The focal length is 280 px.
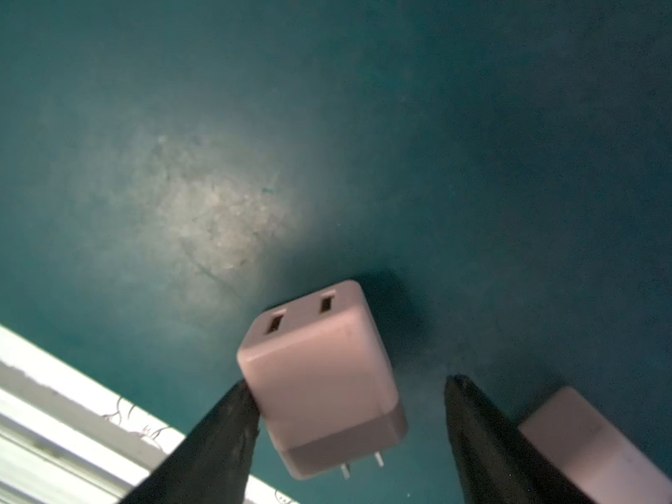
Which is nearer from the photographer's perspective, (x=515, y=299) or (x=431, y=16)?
(x=431, y=16)

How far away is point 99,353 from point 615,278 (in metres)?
0.20

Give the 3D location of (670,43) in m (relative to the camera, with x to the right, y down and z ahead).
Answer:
(0.109, -0.063, 0.086)

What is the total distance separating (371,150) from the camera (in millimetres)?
93

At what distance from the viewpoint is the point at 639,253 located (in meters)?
0.10

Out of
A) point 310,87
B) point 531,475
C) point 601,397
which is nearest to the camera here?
point 531,475

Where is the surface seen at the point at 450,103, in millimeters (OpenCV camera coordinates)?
(38, -45, 90)

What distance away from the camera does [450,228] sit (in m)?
0.10

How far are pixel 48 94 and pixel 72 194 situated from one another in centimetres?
2.8

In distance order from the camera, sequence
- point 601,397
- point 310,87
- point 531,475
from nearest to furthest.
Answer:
point 531,475 < point 310,87 < point 601,397

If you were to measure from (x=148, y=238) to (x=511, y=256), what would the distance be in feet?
0.42

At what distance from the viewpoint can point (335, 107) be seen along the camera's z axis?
8.9 cm

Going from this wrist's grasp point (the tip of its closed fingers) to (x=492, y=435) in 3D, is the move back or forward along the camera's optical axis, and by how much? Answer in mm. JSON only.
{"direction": "back", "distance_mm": 26}

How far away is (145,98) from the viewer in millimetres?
88

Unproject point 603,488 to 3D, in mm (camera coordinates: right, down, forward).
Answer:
(90, 74, 94)

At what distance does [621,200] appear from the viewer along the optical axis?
9.9 centimetres

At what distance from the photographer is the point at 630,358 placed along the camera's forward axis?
11.5cm

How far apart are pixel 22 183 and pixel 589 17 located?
0.19m

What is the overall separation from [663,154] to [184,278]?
6.87 inches

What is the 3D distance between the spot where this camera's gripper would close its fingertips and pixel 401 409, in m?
0.01

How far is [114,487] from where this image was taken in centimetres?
12.3

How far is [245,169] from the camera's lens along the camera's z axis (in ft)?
0.31

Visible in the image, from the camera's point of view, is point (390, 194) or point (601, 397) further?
point (601, 397)

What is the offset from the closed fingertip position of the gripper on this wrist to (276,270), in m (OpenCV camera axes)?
(-0.029, -0.043, 0.006)

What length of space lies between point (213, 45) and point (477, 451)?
0.13m

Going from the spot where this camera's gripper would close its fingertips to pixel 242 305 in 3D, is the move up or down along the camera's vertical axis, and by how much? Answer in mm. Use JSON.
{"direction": "up", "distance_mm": 30}

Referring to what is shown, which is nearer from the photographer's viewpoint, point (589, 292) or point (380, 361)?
point (380, 361)
